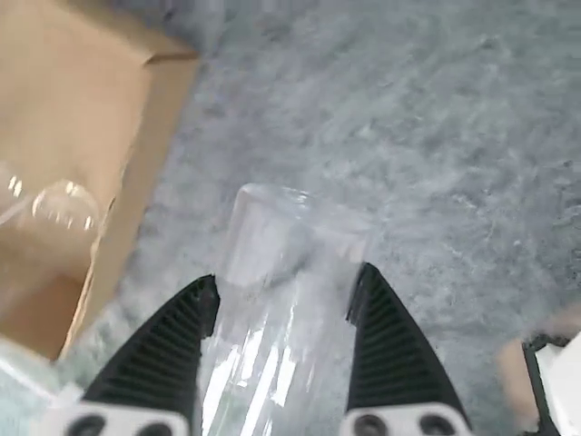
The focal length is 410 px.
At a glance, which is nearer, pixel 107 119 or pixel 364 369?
pixel 364 369

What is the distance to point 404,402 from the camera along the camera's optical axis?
8.4cm

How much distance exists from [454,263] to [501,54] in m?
0.098

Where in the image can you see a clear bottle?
(273, 240)

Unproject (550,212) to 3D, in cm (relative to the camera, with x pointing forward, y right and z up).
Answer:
(19.2, 11.7, 0.3)

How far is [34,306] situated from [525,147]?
26.6 centimetres

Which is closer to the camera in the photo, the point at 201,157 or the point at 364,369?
the point at 364,369

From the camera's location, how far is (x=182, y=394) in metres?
0.086

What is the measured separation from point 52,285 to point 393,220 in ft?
0.663

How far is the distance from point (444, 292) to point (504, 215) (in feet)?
0.159

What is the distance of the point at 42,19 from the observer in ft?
0.654

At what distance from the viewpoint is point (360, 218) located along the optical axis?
207mm

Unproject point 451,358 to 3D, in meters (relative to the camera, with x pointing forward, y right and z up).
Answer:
(0.224, 0.083, -0.076)

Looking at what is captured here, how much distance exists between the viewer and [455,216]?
0.653ft

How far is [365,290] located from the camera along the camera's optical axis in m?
0.124

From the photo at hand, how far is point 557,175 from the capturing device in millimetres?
186

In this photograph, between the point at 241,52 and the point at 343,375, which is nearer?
the point at 241,52

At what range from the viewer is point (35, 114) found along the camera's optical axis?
8.57 inches
